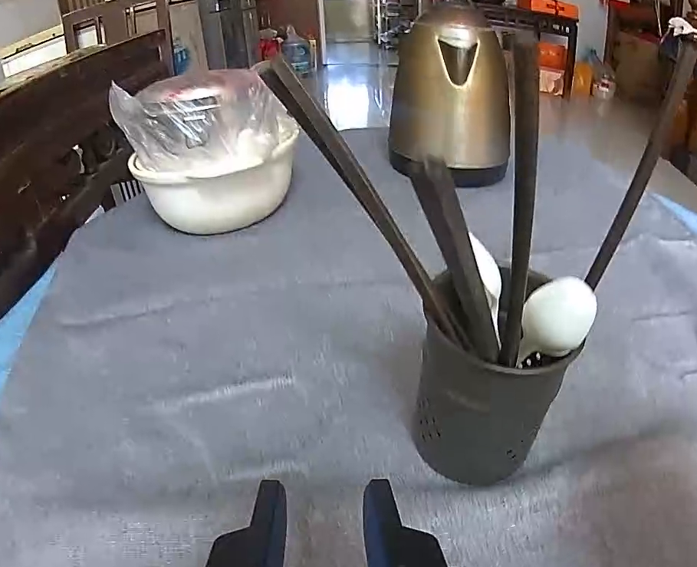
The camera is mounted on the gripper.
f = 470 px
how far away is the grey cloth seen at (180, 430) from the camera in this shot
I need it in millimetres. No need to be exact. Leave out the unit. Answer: 273
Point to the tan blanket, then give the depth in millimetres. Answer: Not in this picture
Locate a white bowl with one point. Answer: (217, 192)
